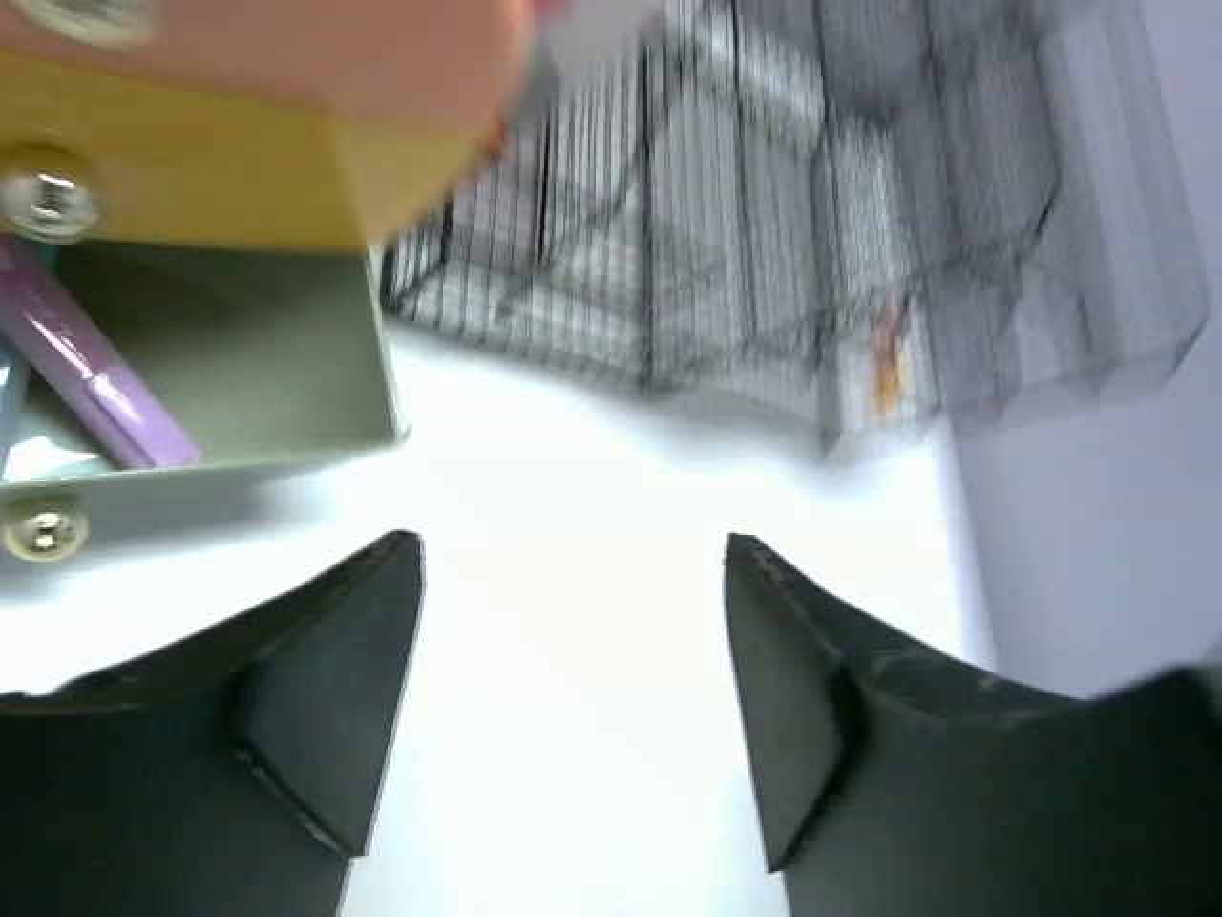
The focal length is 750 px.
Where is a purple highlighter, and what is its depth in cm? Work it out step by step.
Location: (44, 323)
Edges: (52, 387), (108, 341)
Apparent span = √((108 - 52)² + (387 - 341)²) = 72 px
True span ≈ 2.4 cm
Distance from the camera = focal length × true span / apparent span = 750 × 2.4 / 72 = 25.0 cm
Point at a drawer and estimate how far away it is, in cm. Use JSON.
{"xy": [260, 348], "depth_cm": 29.3}
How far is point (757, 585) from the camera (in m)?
0.116
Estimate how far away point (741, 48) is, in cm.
64.9
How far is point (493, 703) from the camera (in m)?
0.381
